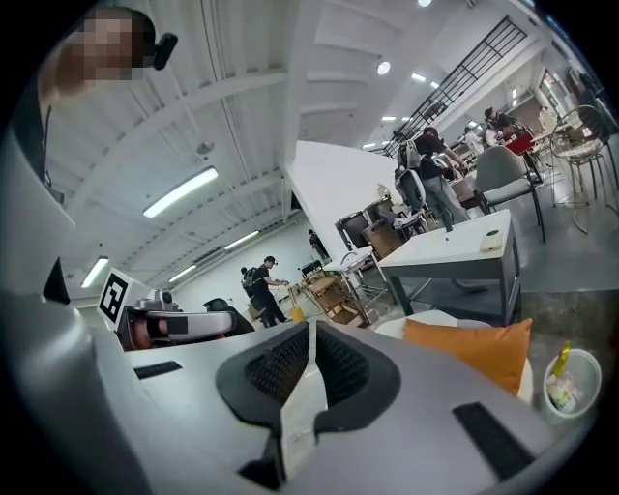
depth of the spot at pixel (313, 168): 3.1 m
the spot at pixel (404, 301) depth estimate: 0.9 m
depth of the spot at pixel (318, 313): 2.6 m
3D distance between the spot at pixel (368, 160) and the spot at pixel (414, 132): 3.1 m
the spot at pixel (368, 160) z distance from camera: 3.8 m
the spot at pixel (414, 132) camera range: 4.2 m
